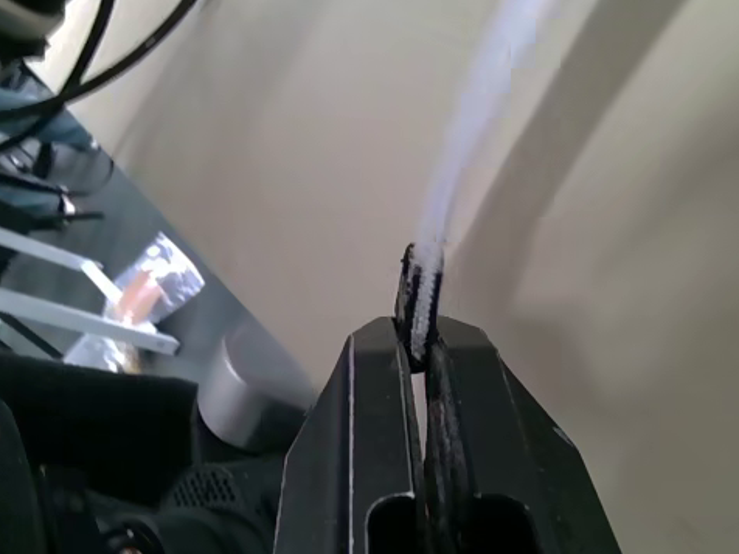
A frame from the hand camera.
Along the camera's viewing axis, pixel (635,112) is 11.2 centimetres out.
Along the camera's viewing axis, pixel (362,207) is 15.6 centimetres out.
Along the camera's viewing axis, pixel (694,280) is 9.7 centimetres out.
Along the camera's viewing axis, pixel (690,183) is 10.2 centimetres out.
